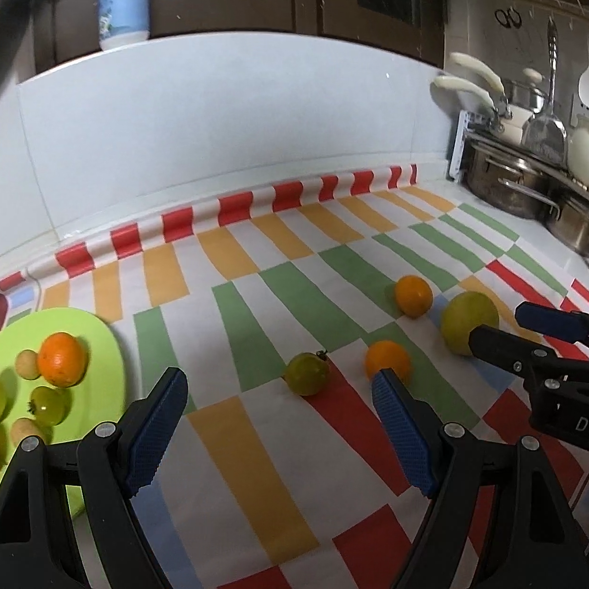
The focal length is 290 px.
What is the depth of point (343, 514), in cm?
12.4
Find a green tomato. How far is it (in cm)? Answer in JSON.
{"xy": [307, 374], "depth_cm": 17.4}
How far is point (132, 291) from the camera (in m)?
0.27
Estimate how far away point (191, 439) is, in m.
0.16
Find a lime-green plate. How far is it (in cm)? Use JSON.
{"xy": [113, 352], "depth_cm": 18.8}
